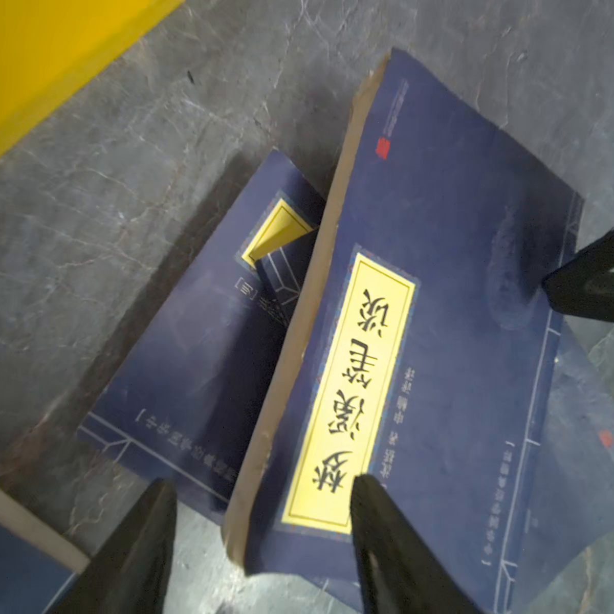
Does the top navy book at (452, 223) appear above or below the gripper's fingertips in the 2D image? Above
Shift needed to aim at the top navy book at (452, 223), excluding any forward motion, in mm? Right: 83 millimetres, then up: 50 millimetres
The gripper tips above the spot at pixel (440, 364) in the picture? No
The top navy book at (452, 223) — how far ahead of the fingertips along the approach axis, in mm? Roughly 81 millimetres
